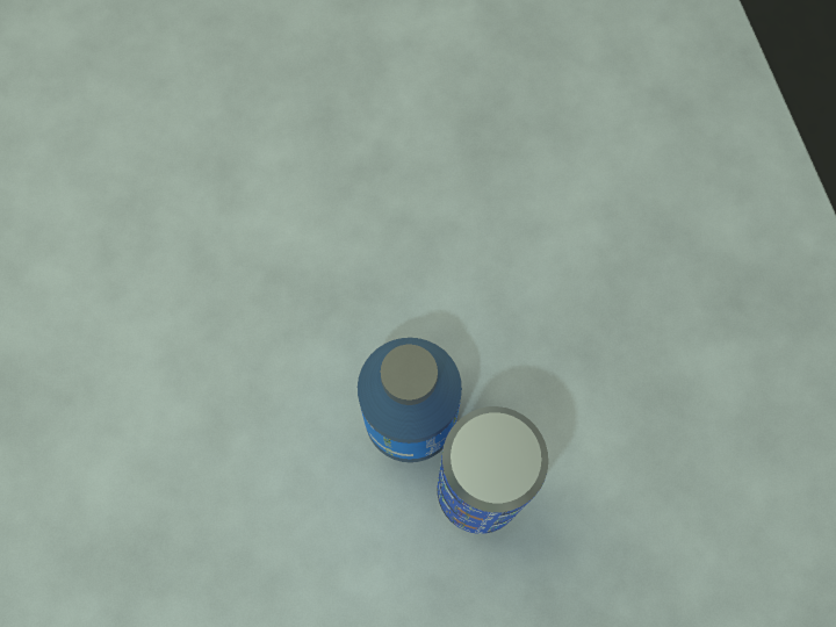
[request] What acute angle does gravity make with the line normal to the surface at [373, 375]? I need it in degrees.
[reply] 55
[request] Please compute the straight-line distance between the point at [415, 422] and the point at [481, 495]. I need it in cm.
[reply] 6.8
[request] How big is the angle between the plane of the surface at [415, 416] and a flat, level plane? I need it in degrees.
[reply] 55
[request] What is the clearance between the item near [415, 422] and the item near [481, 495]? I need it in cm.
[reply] 0.8
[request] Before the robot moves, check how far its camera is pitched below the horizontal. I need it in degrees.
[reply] 72
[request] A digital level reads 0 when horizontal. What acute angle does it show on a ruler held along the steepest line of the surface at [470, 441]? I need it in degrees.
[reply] 0
